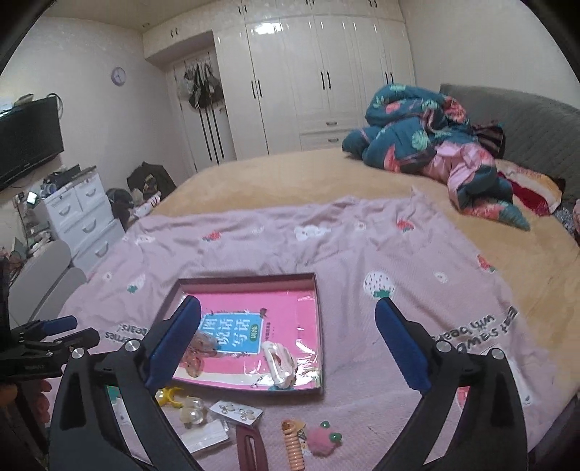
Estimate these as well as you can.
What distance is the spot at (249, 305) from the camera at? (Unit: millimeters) around 412 millimeters
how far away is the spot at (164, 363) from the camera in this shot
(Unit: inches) around 2.7 inches
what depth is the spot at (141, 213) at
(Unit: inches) around 58.5 inches
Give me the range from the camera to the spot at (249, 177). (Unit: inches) around 46.8 inches
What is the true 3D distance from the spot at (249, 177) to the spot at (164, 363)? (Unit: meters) around 1.197 meters
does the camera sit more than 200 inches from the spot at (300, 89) no
